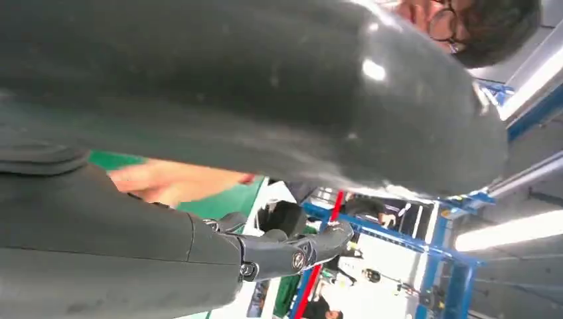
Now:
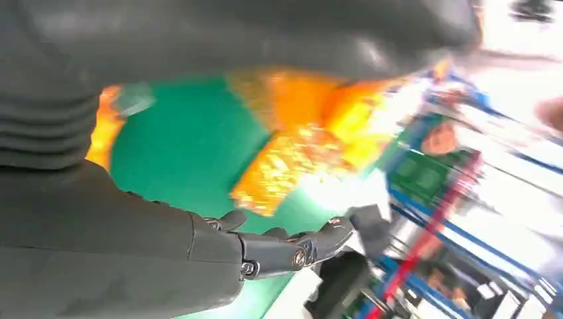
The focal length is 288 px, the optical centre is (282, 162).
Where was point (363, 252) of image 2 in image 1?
[295, 198]
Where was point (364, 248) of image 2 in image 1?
[295, 195]
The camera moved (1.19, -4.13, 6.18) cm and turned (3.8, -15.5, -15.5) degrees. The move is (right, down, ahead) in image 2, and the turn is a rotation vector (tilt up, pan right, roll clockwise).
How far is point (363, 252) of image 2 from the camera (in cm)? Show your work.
Same point in image 1: (295, 198)
Lens distortion: small
Without the rotation = (295, 198) rotated by (-3.8, 15.5, 15.5) degrees = (362, 233)
Parallax in y = 233 − 252 = -19 px
Pixels from centre = 233 − 162 = 71 px
Depth = (focal length × move down − pixels from centre × move ahead) / parallax = (288 × (-4.13) − 71 × 6.18) / (-19) = (-1189.44 − 438.78) / (-19) = -1628.22 / (-19) = 85.7 cm
